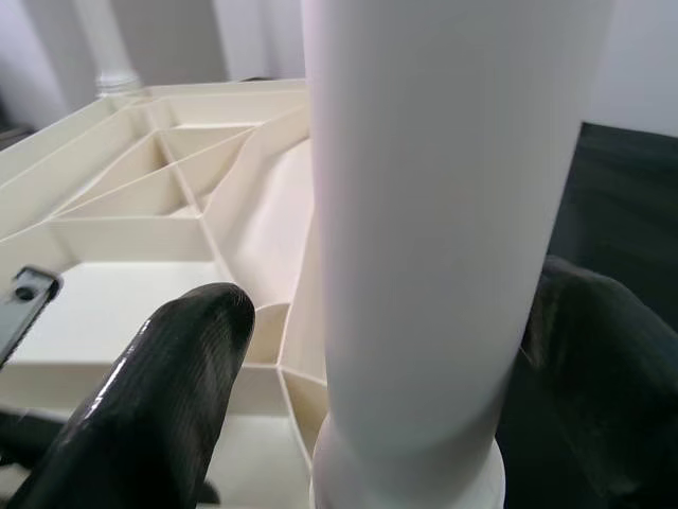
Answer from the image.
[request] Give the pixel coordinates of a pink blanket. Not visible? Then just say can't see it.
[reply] can't see it
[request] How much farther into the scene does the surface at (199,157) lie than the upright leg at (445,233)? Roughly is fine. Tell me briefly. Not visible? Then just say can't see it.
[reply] Relative to the upright leg at (445,233), the surface at (199,157) is further back by 30 centimeters.
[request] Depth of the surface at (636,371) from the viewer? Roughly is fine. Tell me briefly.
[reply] The surface at (636,371) lies at roughly 6 centimeters from the camera.
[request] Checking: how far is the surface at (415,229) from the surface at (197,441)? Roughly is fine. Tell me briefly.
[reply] The Euclidean distance from the surface at (415,229) to the surface at (197,441) measures 5 centimeters.
